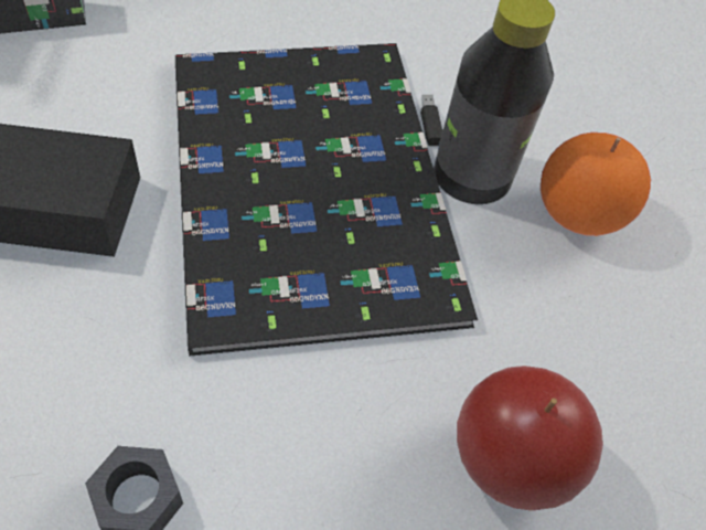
Question: Tell me the distance from the viewpoint to the box @ (23,186).
Answer: Estimated at 418 millimetres.

Question: Length of the straight line joining the surface at (277,310) and the bottle @ (496,103)?
Answer: It comes to 167 millimetres.

Question: Judging from the image, how far is the nut @ (124,470) from the box @ (23,186)?
Answer: 175 millimetres

Question: Estimate how far from the lens the bottle @ (496,103) is.
Answer: Its depth is about 417 millimetres.

Question: What's the camera's distance to the nut @ (124,470)?
Answer: I'd estimate 357 millimetres.

